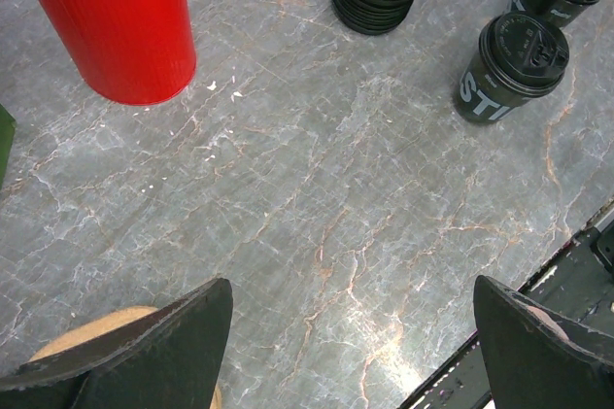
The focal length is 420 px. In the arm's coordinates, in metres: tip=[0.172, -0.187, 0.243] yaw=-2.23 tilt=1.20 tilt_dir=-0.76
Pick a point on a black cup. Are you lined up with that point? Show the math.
Black cup: at (514, 73)
Going straight down, the gripper lands at: (290, 334)
Offset right in the picture ≈ 0.184 m
Offset up in the picture ≈ 0.225 m
Picture right, in the arm's axes = (cos(yaw), sin(yaw)) = (cos(-2.23), sin(-2.23)) = (-0.612, -0.790)
Picture up, in the arm's axes = (-sin(yaw), cos(yaw)) = (0.790, -0.612)
Move = offset right * picture right + offset up * picture up = 0.184 * (-0.612, -0.790) + 0.225 * (0.790, -0.612) = (0.065, -0.283) m
Goal = tip + move = (0.172, -0.187) + (0.065, -0.283) = (0.237, -0.470) m
Distance to move = sqrt(0.065^2 + (-0.283)^2) = 0.290 m
Lined up (within 0.02 m)? 0.290 >= 0.02, so no
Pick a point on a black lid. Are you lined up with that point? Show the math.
Black lid: at (528, 43)
Going straight down, the gripper lands at: (290, 334)
Offset right in the picture ≈ 0.204 m
Offset up in the picture ≈ 0.261 m
Picture right, in the arm's axes = (cos(yaw), sin(yaw)) = (cos(-2.23), sin(-2.23)) = (-0.612, -0.790)
Picture up, in the arm's axes = (-sin(yaw), cos(yaw)) = (0.790, -0.612)
Move = offset right * picture right + offset up * picture up = 0.204 * (-0.612, -0.790) + 0.261 * (0.790, -0.612) = (0.081, -0.321) m
Goal = tip + move = (0.172, -0.187) + (0.081, -0.321) = (0.253, -0.508) m
Distance to move = sqrt(0.081^2 + (-0.321)^2) = 0.331 m
Lined up (within 0.02 m)? 0.331 >= 0.02, so no
